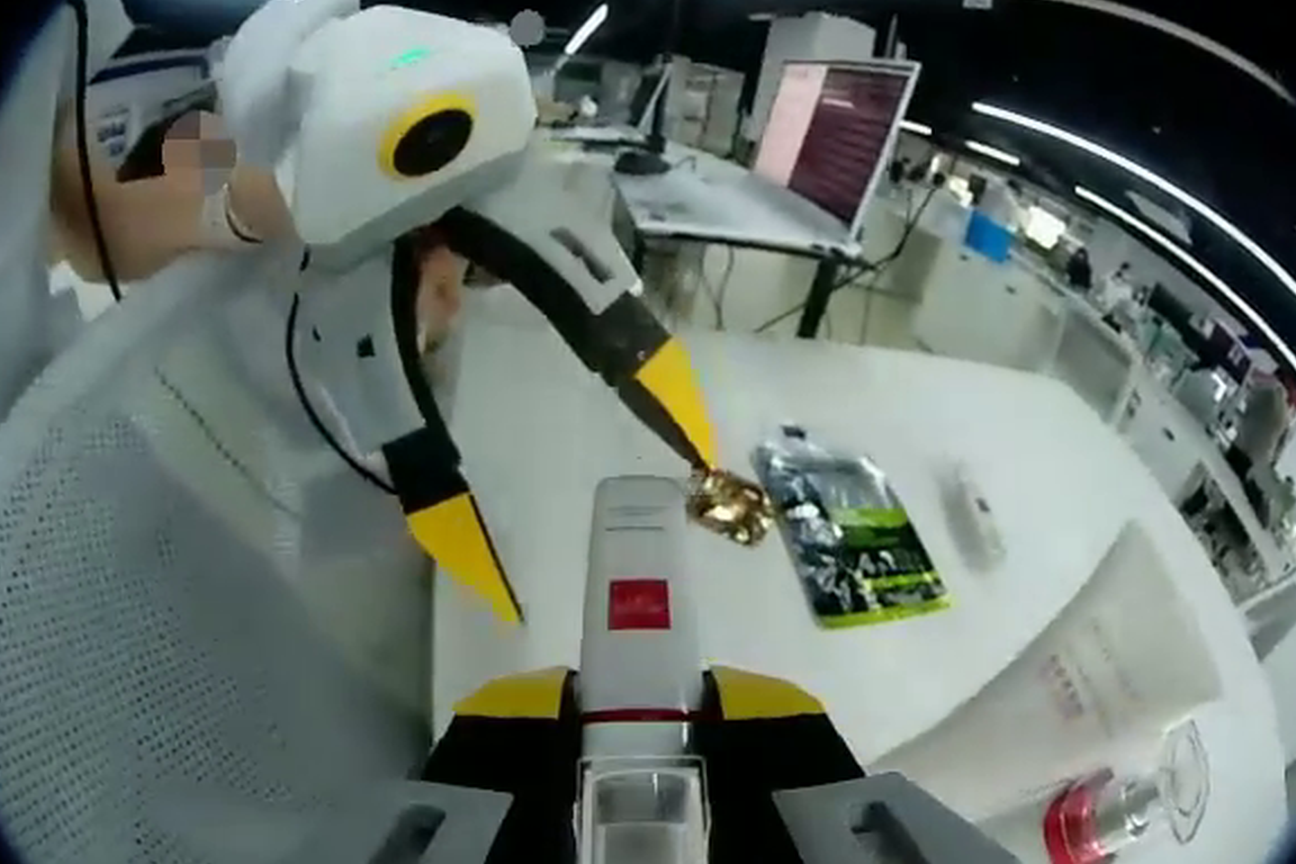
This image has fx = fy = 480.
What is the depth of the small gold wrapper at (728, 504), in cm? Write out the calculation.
Physical size ≈ 6.3 cm
Edge pixels: (689, 484), (770, 525)
Size in the image = √((770 − 689)² + (525 − 484)²) = 91 px
Depth = focal length × physical size ÷ size in the image = 480 × 6.3 ÷ 91 = 33.2 cm
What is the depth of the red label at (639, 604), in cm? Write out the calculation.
Physical size ≈ 1.5 cm
Edge pixels: (608, 604), (669, 604)
Size in the image = 669 − 608 = 61 px
Depth = focal length × physical size ÷ size in the image = 480 × 1.5 ÷ 61 = 11.8 cm
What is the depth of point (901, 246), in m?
2.783
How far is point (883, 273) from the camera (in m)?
3.084
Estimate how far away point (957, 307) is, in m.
2.197
